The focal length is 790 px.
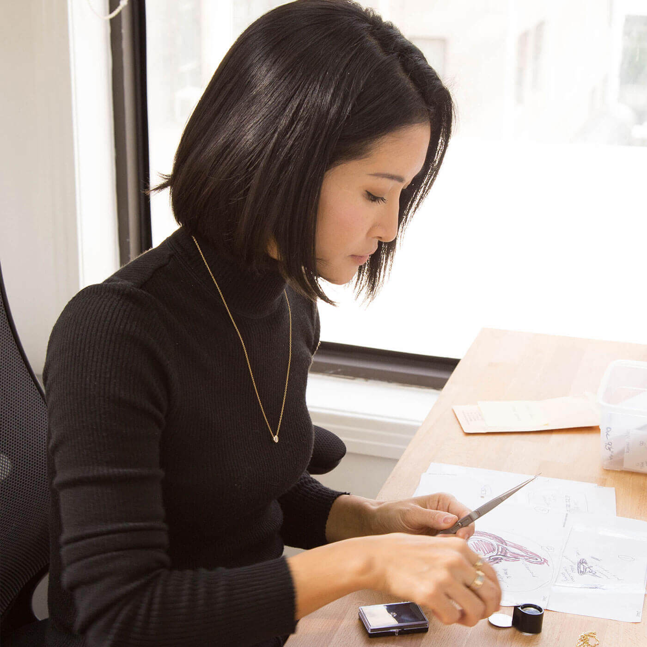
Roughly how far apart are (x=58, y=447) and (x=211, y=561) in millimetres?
305

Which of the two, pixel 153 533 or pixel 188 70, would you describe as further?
pixel 188 70

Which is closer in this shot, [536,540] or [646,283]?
[536,540]

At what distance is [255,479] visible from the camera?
99 centimetres

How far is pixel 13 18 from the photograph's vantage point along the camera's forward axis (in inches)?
71.0

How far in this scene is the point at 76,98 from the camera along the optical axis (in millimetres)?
1843

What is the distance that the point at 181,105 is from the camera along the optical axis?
2.02 m

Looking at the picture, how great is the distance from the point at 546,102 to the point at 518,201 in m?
0.23

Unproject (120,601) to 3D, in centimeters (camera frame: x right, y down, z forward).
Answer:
(-20, 27, 76)

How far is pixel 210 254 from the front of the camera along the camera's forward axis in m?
1.00

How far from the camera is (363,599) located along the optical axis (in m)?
0.89

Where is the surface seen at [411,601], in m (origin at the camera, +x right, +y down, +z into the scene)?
(0.10, 0.31, 0.87)

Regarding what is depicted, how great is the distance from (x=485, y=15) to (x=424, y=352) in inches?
32.2

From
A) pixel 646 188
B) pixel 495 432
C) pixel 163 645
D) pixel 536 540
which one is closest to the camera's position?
pixel 163 645

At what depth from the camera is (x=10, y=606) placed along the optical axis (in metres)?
1.07

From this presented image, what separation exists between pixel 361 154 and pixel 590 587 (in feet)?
1.86

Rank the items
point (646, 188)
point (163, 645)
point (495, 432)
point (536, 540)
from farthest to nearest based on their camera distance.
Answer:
point (646, 188), point (495, 432), point (536, 540), point (163, 645)

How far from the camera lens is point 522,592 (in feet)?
2.93

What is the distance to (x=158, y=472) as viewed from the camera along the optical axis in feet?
2.72

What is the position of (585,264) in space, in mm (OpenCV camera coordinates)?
(617, -139, 1853)

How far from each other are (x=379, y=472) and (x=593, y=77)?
1033 millimetres

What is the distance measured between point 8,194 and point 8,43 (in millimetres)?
348

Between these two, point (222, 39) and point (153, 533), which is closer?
point (153, 533)
